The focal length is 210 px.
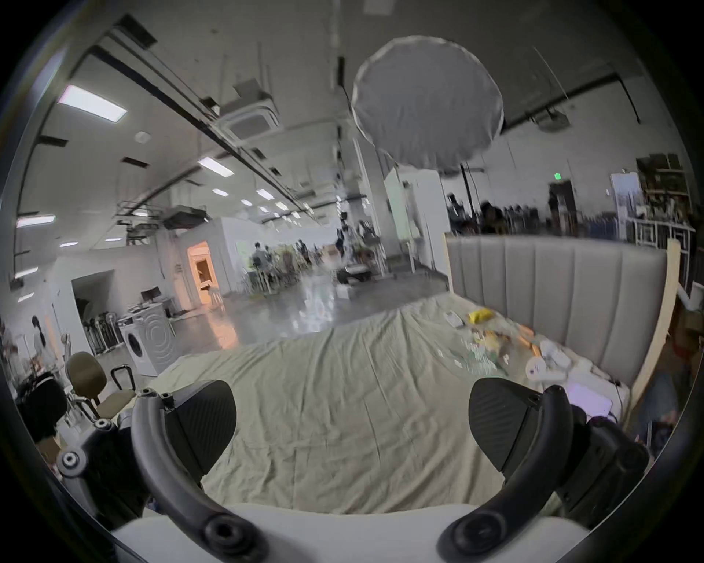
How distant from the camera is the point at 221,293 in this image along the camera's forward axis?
648.4 centimetres

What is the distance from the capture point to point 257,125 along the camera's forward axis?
8.473ft

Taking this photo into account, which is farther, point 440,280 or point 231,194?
point 231,194

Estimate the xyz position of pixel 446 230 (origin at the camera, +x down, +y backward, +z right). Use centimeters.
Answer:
(-70.9, -265.8, 131.0)

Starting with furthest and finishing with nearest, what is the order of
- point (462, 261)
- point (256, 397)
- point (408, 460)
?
point (462, 261)
point (256, 397)
point (408, 460)

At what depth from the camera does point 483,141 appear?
82.6cm

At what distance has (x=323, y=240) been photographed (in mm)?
7601

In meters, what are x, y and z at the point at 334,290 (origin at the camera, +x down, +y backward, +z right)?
(0.180, -4.213, -0.362)

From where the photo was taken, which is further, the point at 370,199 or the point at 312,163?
the point at 312,163

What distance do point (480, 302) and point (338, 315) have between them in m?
2.062

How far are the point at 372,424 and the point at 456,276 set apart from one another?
0.939 m

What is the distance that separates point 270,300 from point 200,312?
9.064 feet

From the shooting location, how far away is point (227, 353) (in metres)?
1.076

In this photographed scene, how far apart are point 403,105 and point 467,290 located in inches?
41.98

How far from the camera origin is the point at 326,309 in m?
3.174

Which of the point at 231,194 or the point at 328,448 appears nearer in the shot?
the point at 328,448

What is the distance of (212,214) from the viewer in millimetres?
6550

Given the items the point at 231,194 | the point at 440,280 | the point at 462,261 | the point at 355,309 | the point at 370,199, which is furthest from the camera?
the point at 231,194

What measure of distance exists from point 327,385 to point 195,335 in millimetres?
4072

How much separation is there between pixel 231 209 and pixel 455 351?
8591mm

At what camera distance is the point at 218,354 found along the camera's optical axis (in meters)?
1.089

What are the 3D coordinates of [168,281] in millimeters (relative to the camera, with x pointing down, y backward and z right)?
(-12, -5428, -6449)

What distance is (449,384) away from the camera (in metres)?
0.520
